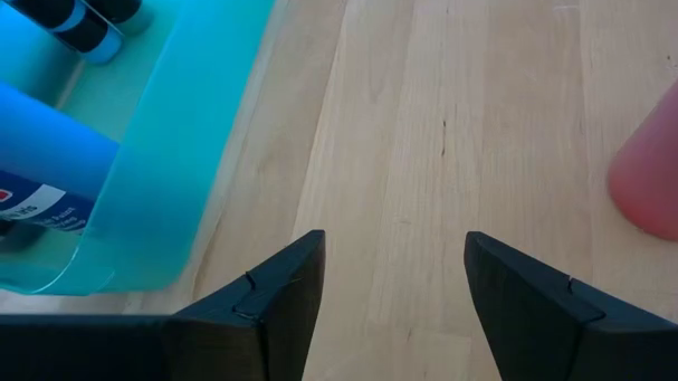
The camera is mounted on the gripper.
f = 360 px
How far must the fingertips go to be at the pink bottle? 9.8 centimeters from the fingertips.
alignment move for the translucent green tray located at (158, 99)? The move is 10.5 centimeters to the left and 3.5 centimeters up.
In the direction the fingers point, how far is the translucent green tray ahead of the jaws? 7.4 centimeters more.
